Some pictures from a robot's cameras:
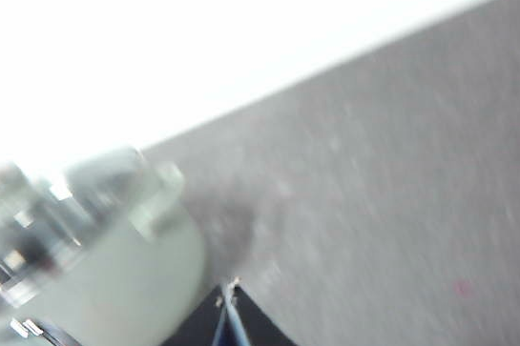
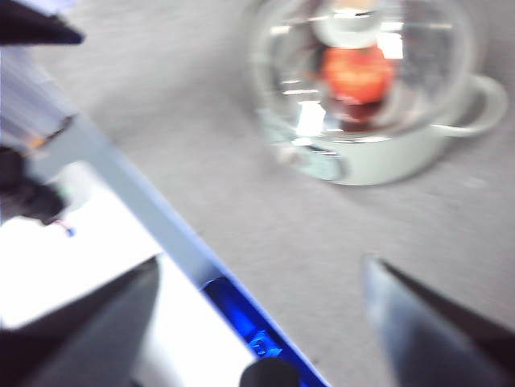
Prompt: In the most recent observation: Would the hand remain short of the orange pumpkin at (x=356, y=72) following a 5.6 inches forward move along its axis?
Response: yep

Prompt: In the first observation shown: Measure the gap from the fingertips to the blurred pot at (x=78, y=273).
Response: 8 inches

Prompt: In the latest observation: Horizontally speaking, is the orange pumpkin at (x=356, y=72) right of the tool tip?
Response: yep

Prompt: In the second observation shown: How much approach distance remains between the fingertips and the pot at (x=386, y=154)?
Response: 10 inches

